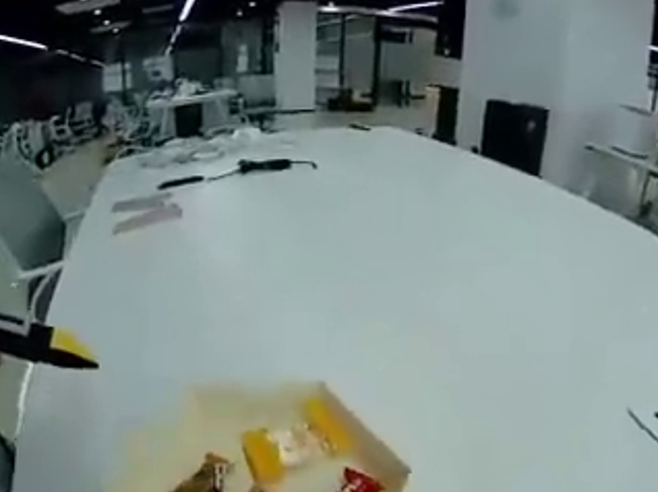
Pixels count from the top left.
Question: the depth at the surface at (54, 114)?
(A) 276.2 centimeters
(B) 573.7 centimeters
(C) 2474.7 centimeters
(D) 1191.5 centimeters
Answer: B

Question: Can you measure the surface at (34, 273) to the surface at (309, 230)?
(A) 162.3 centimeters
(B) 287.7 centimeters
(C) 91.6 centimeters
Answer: C

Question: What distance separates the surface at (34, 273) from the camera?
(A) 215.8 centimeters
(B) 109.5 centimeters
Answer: B

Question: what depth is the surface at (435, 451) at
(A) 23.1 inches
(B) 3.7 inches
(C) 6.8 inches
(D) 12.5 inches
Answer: D

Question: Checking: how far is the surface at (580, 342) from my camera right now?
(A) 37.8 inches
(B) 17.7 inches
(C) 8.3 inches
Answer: B

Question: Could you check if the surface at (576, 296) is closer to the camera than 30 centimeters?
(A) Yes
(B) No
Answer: B

